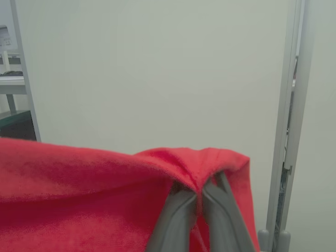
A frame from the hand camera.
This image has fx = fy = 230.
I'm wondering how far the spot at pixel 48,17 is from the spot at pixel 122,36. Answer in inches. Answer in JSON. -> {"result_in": 11.8}
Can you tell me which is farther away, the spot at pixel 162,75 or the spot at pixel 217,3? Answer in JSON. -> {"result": "spot at pixel 162,75"}
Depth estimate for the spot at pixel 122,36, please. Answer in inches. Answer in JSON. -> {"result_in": 31.0}
